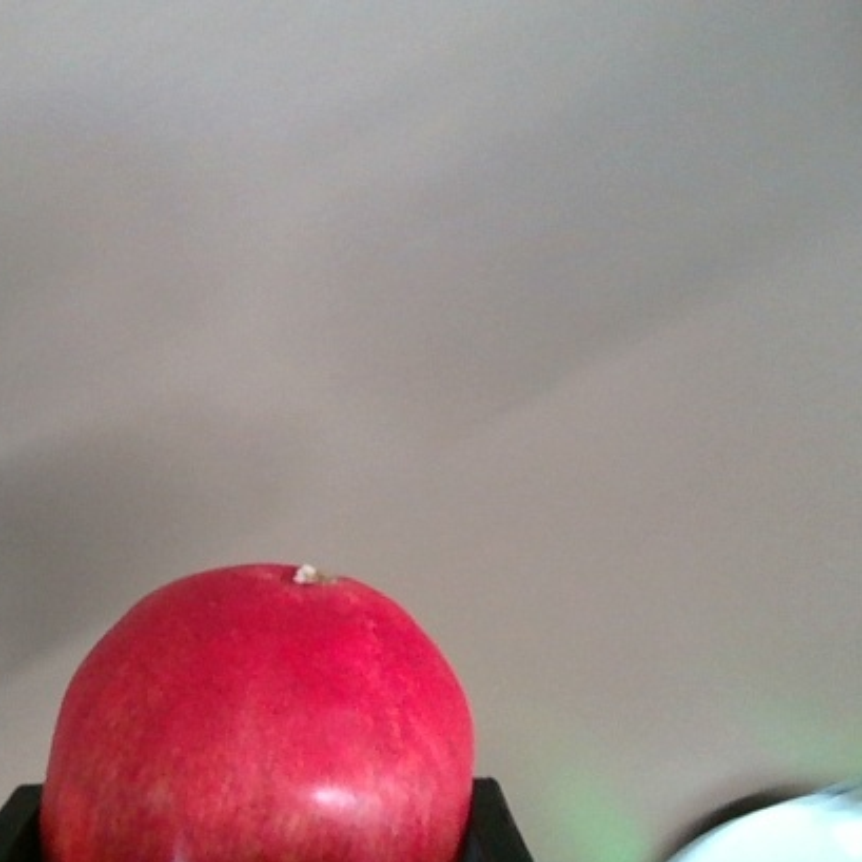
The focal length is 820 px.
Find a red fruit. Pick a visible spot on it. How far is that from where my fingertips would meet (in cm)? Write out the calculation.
Where the fingertips would meet: pixel (257, 806), depth ≈ 16.4 cm
Red fruit: pixel (260, 763), depth ≈ 11.6 cm
Ahead = object depth - fingertip depth = 11.6 - 16.4 = -4.8 cm
Right of the fingertips ≈ 0.4 cm
Down from the fingertips ≈ -2.4 cm
Total distance = √(ahead² + right² + down²) = √((-4.8)² + 0.4² + (-2.4)²) = 5.4 cm
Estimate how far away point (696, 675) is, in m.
0.45
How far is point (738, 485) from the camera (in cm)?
38.3
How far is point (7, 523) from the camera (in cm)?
30.0
